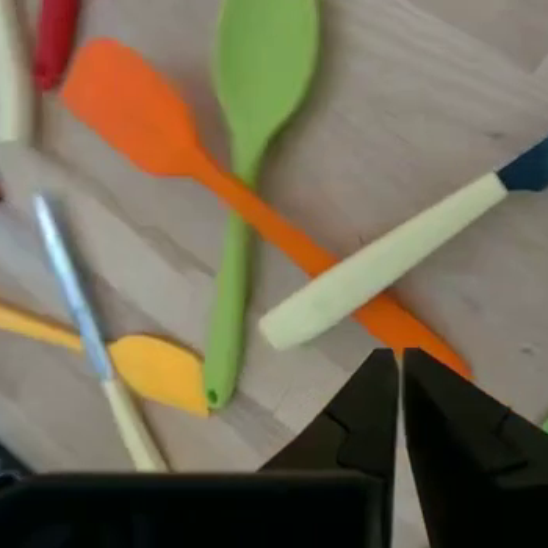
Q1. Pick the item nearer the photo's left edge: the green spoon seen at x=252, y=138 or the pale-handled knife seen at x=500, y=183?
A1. the green spoon

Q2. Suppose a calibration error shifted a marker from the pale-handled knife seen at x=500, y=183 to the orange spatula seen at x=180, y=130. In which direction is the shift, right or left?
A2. left

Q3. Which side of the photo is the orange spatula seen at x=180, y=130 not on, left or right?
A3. right

